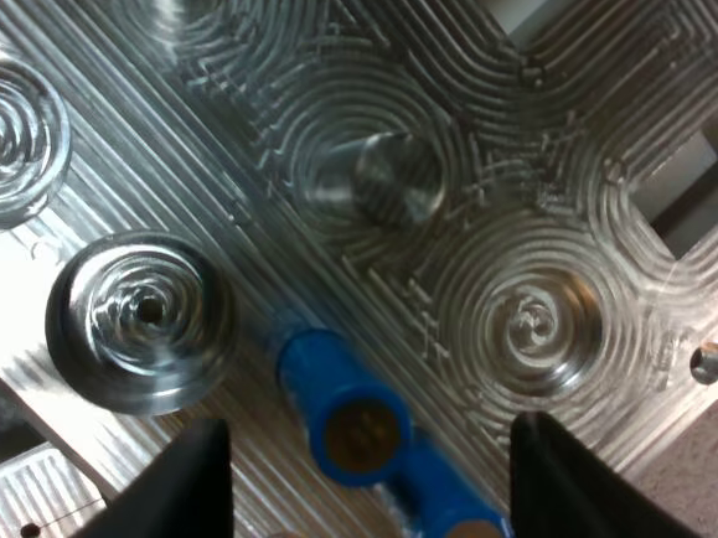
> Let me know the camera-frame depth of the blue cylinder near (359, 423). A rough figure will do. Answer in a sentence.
From the viewpoint of this photo, the blue cylinder near (359, 423) is 14 cm away.
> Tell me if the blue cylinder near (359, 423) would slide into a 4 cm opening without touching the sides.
yes
